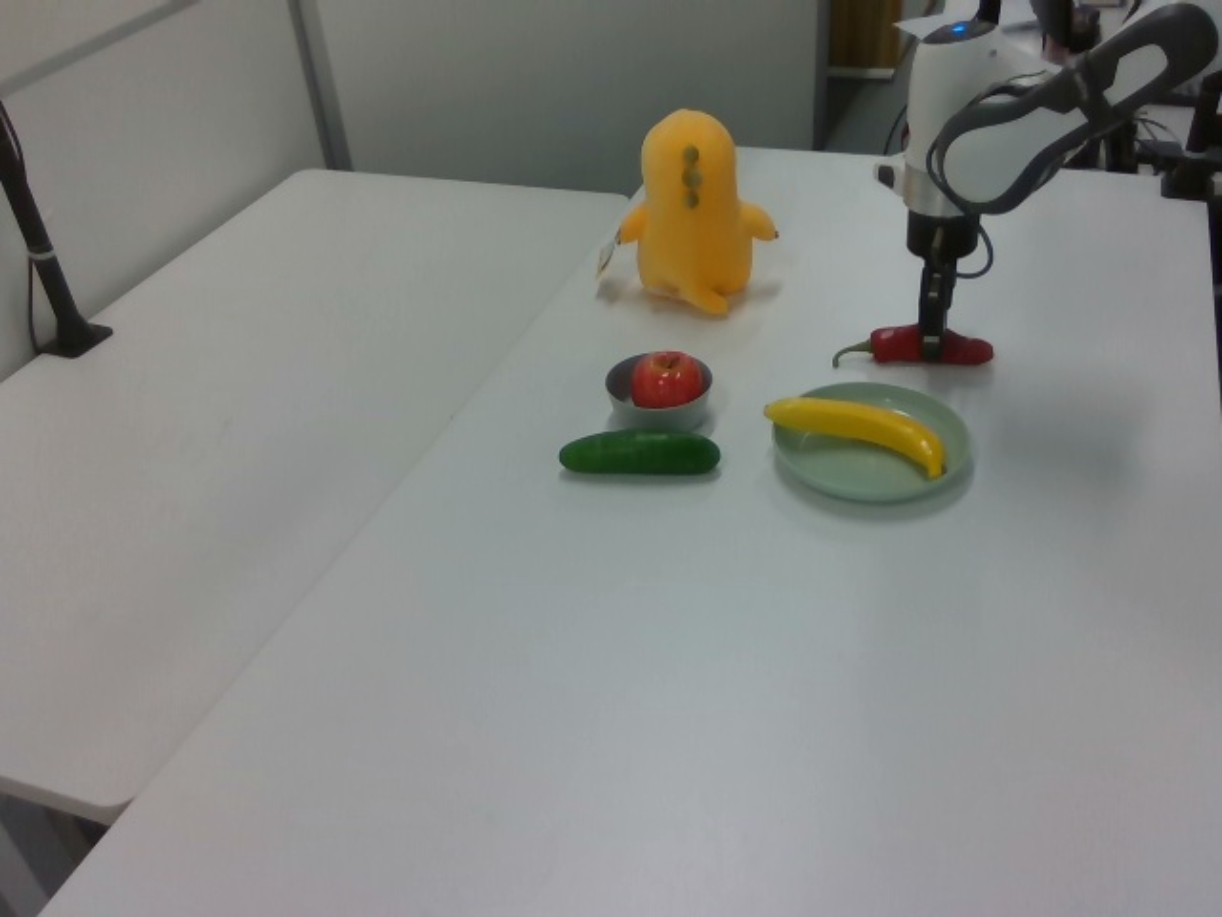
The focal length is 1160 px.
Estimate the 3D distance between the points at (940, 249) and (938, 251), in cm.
0.3
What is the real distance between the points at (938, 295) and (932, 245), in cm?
5.3
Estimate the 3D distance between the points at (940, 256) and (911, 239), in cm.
3.7
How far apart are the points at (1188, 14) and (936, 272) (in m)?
0.381
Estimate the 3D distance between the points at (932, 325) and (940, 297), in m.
0.048
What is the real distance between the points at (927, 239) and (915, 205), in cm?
4.1
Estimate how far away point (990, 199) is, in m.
1.056
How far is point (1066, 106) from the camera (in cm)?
98.3
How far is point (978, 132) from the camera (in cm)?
103.5
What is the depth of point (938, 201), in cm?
118.9
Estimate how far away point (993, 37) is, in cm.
110.1
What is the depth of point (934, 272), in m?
1.244
